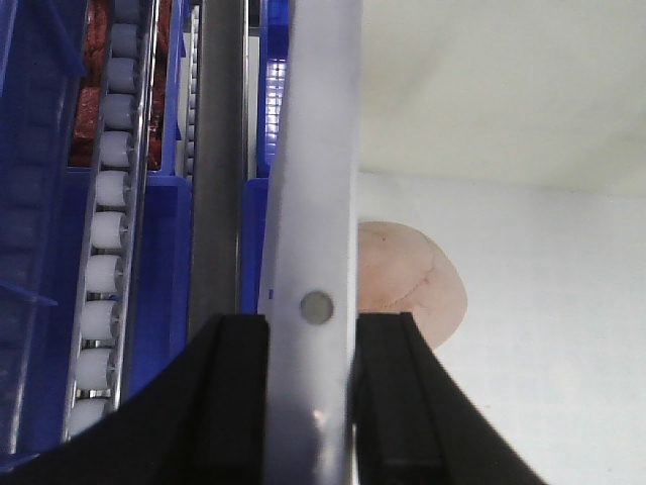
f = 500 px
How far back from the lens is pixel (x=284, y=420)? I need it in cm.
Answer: 8.9 cm
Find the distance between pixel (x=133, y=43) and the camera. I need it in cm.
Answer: 47.3 cm
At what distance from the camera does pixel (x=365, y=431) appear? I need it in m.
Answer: 0.086 m
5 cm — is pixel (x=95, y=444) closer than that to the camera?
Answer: Nope
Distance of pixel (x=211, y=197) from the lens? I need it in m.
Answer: 0.365 m
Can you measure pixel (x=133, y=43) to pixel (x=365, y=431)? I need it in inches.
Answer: 18.6 in
